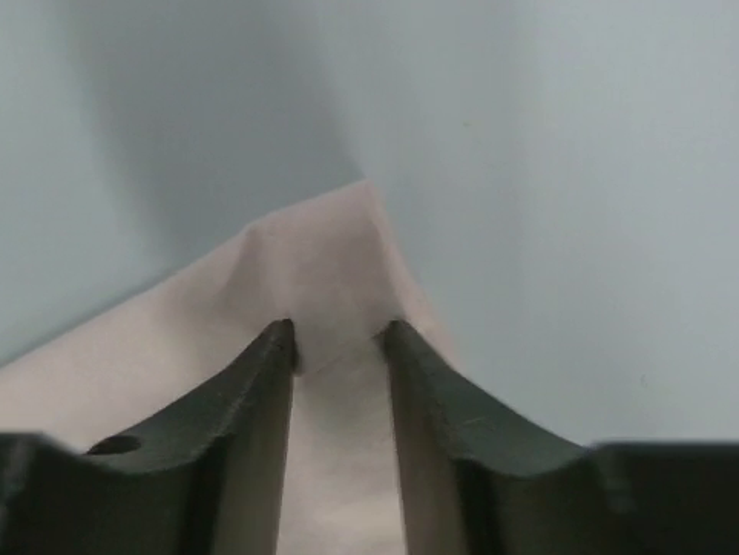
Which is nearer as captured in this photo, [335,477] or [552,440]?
[552,440]

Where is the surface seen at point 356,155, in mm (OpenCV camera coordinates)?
(-3, -30, 149)

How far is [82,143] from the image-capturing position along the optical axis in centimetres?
15.0

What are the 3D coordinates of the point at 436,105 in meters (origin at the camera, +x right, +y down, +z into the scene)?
(0.016, -0.042, 0.147)

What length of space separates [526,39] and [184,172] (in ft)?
0.297

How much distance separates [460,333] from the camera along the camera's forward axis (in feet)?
0.517

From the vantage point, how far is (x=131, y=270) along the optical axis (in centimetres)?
15.8

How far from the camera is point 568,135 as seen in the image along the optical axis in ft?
0.484

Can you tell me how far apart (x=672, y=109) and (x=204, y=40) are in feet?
0.378

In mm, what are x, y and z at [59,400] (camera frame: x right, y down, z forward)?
(-85, 34, 161)

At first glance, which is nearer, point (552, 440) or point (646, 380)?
point (552, 440)

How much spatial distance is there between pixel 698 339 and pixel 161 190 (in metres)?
0.143

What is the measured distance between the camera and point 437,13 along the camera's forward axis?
14.2 cm

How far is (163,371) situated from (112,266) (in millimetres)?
31

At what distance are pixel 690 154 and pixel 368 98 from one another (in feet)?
0.262

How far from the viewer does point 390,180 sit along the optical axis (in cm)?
15.1

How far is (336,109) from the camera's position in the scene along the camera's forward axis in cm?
14.7

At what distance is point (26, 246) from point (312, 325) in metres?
0.080

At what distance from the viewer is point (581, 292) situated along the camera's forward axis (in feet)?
0.509

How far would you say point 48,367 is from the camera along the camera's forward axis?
0.160 metres

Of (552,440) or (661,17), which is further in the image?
(661,17)
